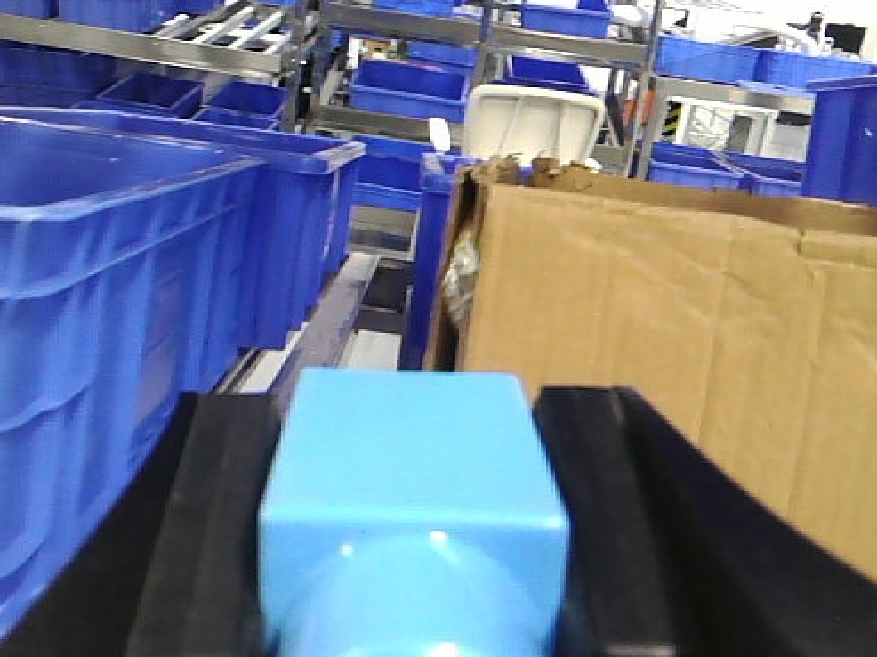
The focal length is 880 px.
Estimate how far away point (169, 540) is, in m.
0.083
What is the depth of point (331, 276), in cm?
97.1
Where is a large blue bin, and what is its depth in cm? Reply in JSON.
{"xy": [29, 266], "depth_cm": 30.1}
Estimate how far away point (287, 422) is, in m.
0.100
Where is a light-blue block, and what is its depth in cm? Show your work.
Pixel: (415, 520)
Edges: (260, 519), (566, 519)
Size in the image = 566 − 260 = 306 px
Physical size ≈ 2.9 cm
Distance from the camera = focal length × physical size / size in the image = 880 × 2.9 / 306 = 8.3 cm
